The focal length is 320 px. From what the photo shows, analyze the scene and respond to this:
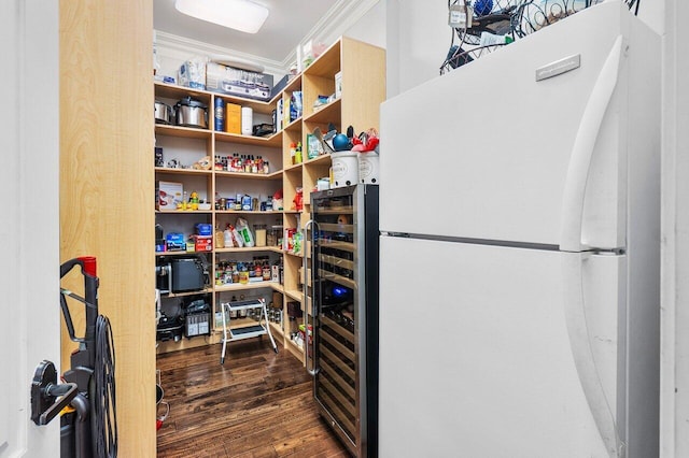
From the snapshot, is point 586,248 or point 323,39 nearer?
point 586,248

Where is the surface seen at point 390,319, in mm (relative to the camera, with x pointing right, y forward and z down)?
(168, 1183, 334)

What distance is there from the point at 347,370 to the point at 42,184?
5.10 feet

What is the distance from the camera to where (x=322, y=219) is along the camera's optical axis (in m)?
2.12

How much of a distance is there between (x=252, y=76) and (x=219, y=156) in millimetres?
955

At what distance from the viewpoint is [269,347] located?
332 centimetres

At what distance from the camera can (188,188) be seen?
3561 mm

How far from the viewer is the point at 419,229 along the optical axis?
1.05 m

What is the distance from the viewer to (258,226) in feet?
12.8

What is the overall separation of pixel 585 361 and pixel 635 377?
12cm

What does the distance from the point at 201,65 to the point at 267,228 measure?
1864 millimetres

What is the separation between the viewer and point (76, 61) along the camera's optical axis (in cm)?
118

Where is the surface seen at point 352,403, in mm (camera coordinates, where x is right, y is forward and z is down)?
(43, 1731, 939)

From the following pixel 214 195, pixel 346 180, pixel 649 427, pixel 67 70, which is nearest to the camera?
pixel 649 427

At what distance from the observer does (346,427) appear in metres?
1.78

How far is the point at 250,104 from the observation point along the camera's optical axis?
3.64 metres

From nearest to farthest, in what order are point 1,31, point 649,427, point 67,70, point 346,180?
point 1,31
point 649,427
point 67,70
point 346,180

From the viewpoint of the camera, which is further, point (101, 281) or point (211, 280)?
point (211, 280)

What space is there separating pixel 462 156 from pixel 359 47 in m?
1.76

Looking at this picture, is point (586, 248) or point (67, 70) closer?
point (586, 248)

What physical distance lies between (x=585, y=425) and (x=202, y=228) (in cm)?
334

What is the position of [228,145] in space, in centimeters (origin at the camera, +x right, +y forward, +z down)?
(-135, 375, -97)

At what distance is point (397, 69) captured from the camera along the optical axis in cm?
222
